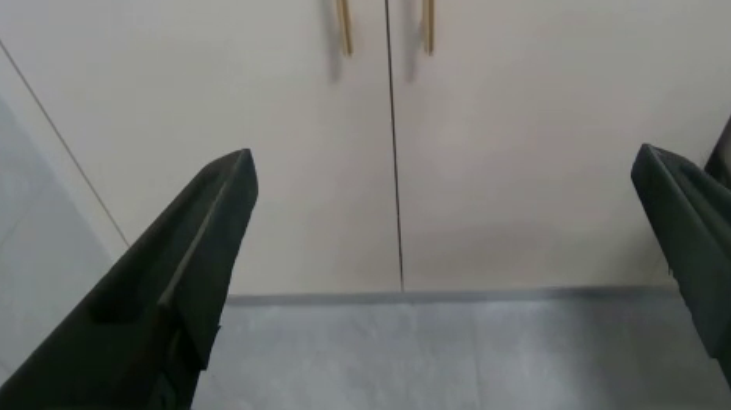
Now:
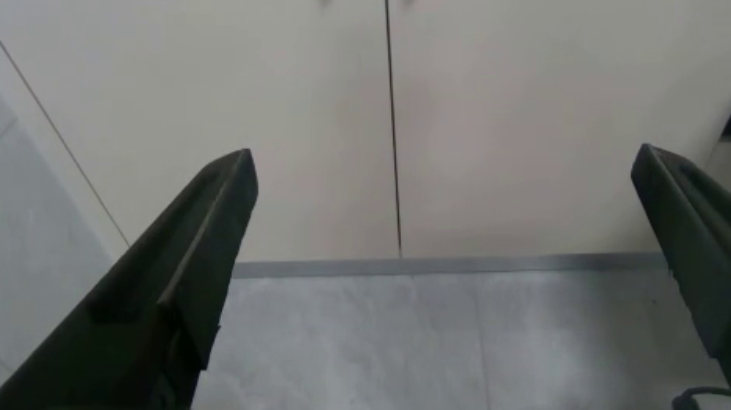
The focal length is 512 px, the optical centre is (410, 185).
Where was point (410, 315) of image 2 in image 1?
[412, 342]
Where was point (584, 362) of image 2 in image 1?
[573, 388]
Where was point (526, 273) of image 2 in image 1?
[520, 301]
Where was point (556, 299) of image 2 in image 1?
[548, 327]
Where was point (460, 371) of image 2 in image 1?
[458, 396]
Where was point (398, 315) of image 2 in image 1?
[400, 342]
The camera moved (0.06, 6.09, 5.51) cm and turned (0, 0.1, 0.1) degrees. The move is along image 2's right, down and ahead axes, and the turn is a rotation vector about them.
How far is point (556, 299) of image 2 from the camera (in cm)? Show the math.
Match in image 1: (548, 327)
Lens distortion: small
With the camera's turn undone = (548, 327) rotated by (0, -0.1, -0.1) degrees = (547, 327)
Disparity in y = 327 - 299 = 28 px
Pixels from centre = 327 - 185 = 142 px
Depth = (focal length * move down - pixels from centre * move ahead) / disparity = (512 * 6.09 - 142 * 5.51) / 28 = (3118.08 - 782.42) / 28 = 2335.66 / 28 = 83.4 cm
